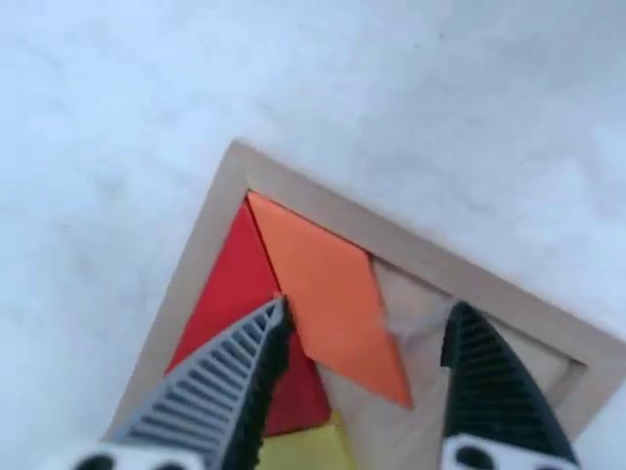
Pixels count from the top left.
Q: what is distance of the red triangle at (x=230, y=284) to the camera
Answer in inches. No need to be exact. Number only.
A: 5
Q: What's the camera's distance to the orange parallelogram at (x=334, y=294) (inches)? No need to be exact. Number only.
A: 5
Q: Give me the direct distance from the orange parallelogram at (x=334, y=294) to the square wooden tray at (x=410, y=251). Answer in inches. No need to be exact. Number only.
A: 1
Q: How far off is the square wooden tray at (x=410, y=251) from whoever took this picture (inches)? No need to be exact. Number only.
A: 5
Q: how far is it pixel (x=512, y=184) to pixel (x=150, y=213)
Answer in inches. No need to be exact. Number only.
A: 4
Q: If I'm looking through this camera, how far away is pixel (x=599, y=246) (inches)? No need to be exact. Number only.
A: 4
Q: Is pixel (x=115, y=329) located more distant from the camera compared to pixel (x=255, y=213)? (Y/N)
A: Y
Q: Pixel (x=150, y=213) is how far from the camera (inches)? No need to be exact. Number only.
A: 5
